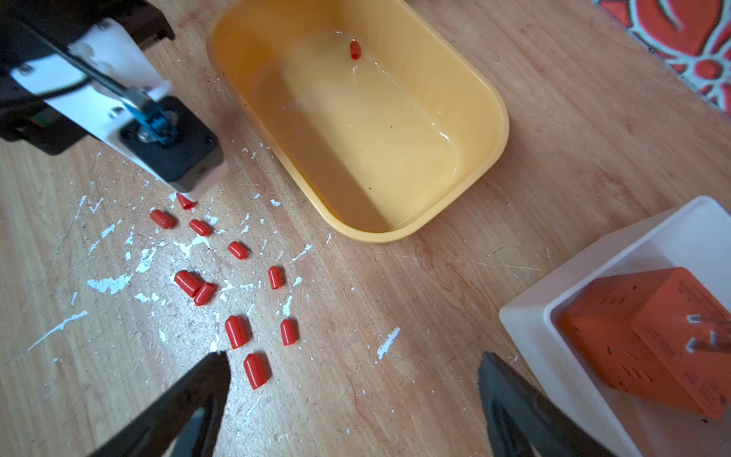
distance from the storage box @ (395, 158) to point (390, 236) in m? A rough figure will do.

0.11 m

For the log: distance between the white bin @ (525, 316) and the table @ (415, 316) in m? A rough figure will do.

0.08 m

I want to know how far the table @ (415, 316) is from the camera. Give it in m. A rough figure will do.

0.22 m

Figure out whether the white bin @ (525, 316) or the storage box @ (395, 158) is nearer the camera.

the white bin

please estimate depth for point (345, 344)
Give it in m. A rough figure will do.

0.21 m

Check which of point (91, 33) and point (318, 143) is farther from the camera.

point (318, 143)

